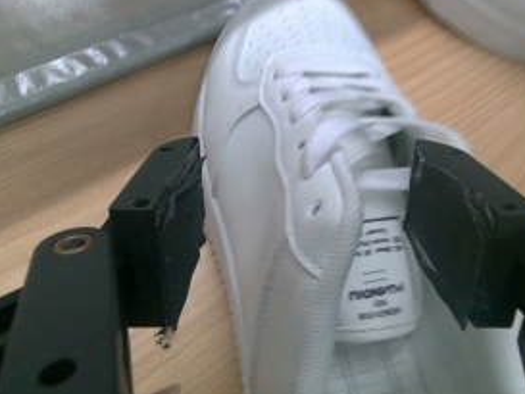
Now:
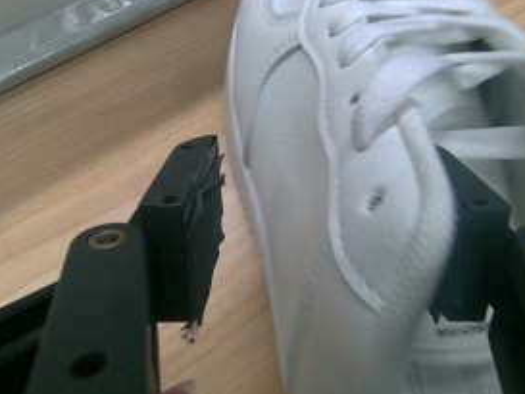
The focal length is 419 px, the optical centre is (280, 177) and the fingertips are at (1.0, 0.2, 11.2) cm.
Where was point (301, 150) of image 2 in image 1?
[262, 182]
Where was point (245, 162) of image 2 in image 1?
[213, 193]
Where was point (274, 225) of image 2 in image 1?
[237, 240]
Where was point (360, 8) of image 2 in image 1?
[304, 82]
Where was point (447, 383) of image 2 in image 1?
[369, 363]
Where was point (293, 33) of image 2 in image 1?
[254, 96]
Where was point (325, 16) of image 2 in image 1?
[279, 86]
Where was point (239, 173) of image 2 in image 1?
[208, 203]
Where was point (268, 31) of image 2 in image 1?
[233, 93]
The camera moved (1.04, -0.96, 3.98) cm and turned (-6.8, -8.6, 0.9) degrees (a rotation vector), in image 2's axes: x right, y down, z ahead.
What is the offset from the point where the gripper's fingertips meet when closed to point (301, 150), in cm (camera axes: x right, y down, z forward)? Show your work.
In image 1: (262, 182)
Lens distortion: small
Without the rotation = (262, 182) rotated by (6.8, 8.6, -0.9) degrees = (325, 132)
Shift in x = 325 - 301 = 24 px
Pixels from centre = 325 - 280 = 45 px
Depth = (focal length * move right - pixels from centre * move ahead) / shift = (419 * 1.04 - 45 * 3.98) / 24 = (435.76 - 179.1) / 24 = 256.66 / 24 = 10.7 cm
Right of the camera = (x - centre x) * depth / focal length = (301 - 280) * 10.7 / 419 = 0.5 cm
Down from the camera = (y - centre y) * depth / focal length = (150 - 177) * 10.7 / 419 = -0.7 cm
From the fingertips = (right, down, depth) - fingertips = (0.5, -0.7, 10.7) - (1.0, 0.2, 11.2) = (-0.5, -0.9, -0.5) cm
Between the fingers? yes
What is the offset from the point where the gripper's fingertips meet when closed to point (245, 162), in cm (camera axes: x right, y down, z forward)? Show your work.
In image 1: (213, 193)
Lens distortion: small
Without the rotation = (213, 193) rotated by (6.8, 8.6, -0.9) degrees = (276, 144)
Shift in x = 276 - 245 = 31 px
Pixels from centre = 276 - 280 = -4 px
Depth = (focal length * move right - pixels from centre * move ahead) / shift = (419 * 1.04 - (-4) * 3.98) / 31 = (435.76 - (-15.92)) / 31 = 451.68 / 31 = 14.6 cm
Right of the camera = (x - centre x) * depth / focal length = (245 - 280) * 14.6 / 419 = -1.2 cm
Down from the camera = (y - centre y) * depth / focal length = (162 - 177) * 14.6 / 419 = -0.5 cm
From the fingertips = (right, down, depth) - fingertips = (-1.2, -0.5, 14.6) - (1.0, 0.2, 11.2) = (-2.2, -0.7, 3.4) cm
Between the fingers? no
